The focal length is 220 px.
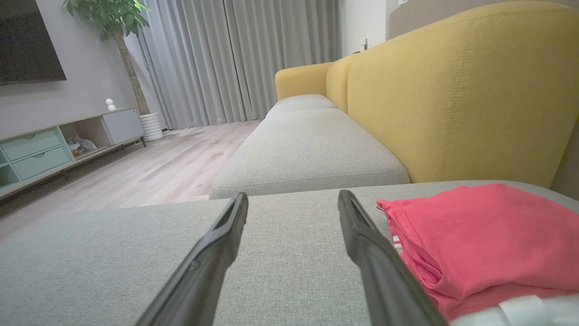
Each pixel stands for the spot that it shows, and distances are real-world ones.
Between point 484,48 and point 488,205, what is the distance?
0.380m

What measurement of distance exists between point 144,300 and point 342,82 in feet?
5.308

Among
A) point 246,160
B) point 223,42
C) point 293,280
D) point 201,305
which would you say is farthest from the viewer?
point 223,42

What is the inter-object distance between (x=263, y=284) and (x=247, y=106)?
141.12 inches

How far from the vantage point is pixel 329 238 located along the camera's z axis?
0.283m

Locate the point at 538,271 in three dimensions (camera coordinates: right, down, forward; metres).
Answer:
(0.177, 0.064, 0.150)

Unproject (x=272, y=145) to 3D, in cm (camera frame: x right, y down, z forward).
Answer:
(-6.2, -12.5, 77.2)

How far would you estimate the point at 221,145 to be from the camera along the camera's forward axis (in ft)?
7.607

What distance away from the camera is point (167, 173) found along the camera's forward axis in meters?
1.747

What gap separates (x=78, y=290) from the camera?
254 mm

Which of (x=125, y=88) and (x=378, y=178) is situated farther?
(x=125, y=88)

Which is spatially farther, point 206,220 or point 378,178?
point 378,178

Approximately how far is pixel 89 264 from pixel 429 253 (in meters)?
0.409

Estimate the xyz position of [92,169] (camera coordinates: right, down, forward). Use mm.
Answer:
(-1948, -122, 2153)

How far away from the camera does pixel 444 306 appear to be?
0.157 m

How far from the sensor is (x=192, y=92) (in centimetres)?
344.0

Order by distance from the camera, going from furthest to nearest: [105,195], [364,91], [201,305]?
[105,195] > [364,91] > [201,305]

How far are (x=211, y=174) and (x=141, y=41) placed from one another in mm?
2977

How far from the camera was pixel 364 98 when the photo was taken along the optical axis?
41.03 inches

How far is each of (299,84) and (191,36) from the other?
73.61 inches

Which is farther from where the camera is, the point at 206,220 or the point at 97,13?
the point at 97,13

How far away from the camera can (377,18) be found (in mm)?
1571

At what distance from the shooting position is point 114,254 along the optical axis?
1.016 feet
